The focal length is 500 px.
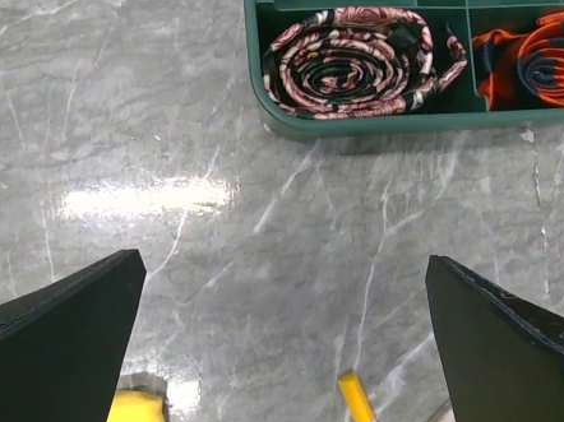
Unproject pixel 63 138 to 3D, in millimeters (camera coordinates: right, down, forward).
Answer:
(-131, -44, 303)

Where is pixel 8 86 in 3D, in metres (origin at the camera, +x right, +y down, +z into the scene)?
(-0.162, -0.074, 0.300)

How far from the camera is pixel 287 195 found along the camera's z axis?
1.035 ft

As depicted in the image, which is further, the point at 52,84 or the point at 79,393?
the point at 52,84

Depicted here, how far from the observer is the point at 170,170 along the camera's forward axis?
0.309m

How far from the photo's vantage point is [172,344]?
0.307 meters

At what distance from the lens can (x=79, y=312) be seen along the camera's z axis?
11.1cm

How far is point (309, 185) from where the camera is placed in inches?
12.49

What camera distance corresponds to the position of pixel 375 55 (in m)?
0.274

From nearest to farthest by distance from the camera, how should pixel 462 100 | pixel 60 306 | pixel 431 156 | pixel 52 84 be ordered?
pixel 60 306, pixel 462 100, pixel 52 84, pixel 431 156

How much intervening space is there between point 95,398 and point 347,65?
22.2cm

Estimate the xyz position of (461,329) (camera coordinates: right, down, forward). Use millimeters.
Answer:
(42, 27, 114)

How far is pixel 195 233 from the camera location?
1.015 feet

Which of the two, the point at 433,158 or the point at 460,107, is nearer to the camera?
the point at 460,107

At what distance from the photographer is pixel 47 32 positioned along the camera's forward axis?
303 millimetres

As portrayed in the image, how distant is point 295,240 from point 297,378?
86mm

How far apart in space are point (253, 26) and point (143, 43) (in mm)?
107

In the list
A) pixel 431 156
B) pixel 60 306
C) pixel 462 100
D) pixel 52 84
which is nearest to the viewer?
pixel 60 306

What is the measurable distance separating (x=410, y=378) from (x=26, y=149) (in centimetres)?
27.6

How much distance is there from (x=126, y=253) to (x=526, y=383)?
106 mm

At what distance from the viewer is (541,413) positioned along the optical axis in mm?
76

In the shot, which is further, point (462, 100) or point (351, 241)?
point (351, 241)

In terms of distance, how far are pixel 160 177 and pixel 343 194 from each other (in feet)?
0.377
